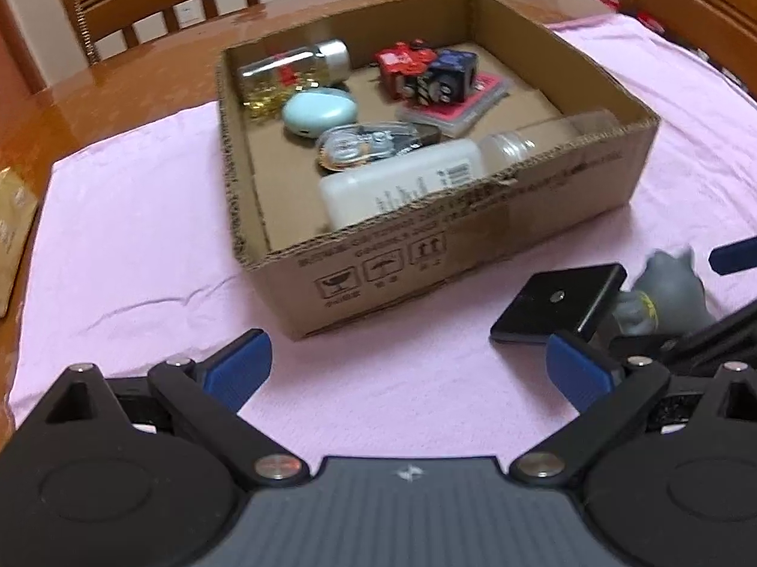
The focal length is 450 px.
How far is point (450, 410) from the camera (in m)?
0.21
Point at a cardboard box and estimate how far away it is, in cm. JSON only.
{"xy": [474, 210], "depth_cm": 21.8}
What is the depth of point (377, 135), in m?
0.30
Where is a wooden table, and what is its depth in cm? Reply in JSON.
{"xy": [132, 89], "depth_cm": 43.9}
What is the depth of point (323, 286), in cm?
21.1
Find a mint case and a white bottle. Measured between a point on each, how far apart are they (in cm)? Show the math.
Mint case: at (319, 114), depth ≈ 31.6 cm
White bottle: at (403, 180), depth ≈ 21.4 cm
Offset across the image ≈ 8.7 cm
Depth offset = 31.6 - 21.4 = 10.2 cm
Straight-line distance = √(offset across the image² + depth offset²) = √(8.7² + 10.2²) = 13.4 cm
